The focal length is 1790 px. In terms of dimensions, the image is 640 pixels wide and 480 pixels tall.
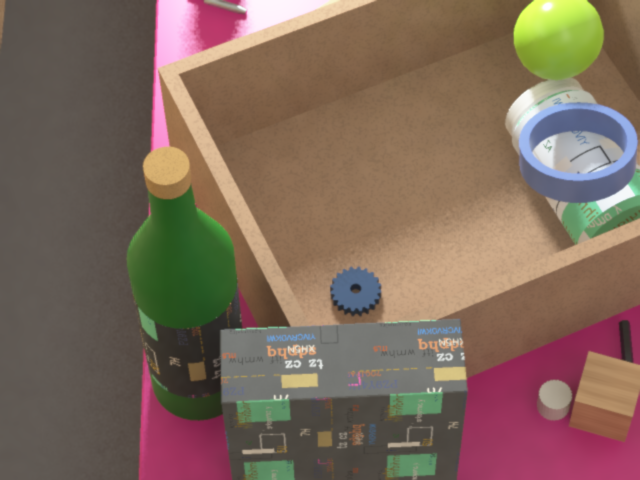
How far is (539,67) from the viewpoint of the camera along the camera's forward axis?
1.439m

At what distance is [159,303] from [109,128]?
1433 mm

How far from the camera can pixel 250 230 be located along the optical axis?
4.419 ft

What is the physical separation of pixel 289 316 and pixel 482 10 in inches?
14.96

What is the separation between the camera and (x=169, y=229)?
3.931 feet

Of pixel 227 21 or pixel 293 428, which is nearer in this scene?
pixel 293 428

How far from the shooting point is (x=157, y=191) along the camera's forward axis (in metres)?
1.162

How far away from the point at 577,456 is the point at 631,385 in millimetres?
70

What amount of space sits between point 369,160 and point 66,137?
119.8 cm

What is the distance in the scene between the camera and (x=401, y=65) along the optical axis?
61.16 inches

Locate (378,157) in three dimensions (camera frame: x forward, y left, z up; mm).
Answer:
(1521, -50, 70)

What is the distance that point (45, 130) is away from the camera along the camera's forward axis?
104.21 inches

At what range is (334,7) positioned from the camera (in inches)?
57.38

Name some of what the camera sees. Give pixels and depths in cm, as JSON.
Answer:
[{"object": "block", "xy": [606, 396], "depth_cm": 135.4}]

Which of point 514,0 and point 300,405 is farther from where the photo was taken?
point 514,0

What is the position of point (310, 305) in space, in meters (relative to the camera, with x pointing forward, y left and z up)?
(1.446, 0.008, -0.053)

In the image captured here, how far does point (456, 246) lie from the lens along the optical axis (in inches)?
58.02

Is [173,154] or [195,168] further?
[195,168]
